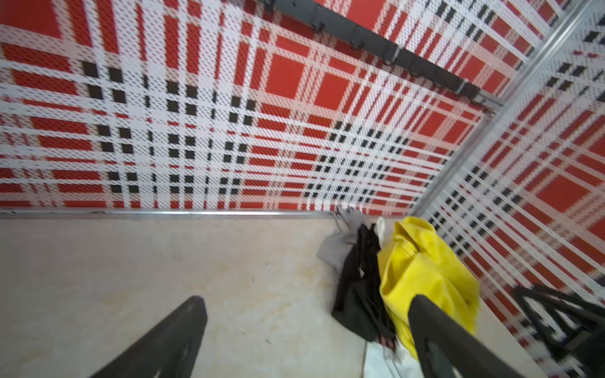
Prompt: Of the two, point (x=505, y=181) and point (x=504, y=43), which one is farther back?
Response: point (x=505, y=181)

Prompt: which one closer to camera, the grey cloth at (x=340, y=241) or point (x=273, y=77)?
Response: point (x=273, y=77)

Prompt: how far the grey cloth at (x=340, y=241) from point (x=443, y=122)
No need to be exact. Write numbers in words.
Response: forty-seven centimetres

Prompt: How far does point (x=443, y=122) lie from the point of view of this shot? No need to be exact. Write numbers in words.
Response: sixty-five centimetres

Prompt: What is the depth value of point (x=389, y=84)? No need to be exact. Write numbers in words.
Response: fifty-two centimetres

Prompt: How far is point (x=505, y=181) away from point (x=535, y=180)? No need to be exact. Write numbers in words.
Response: six centimetres

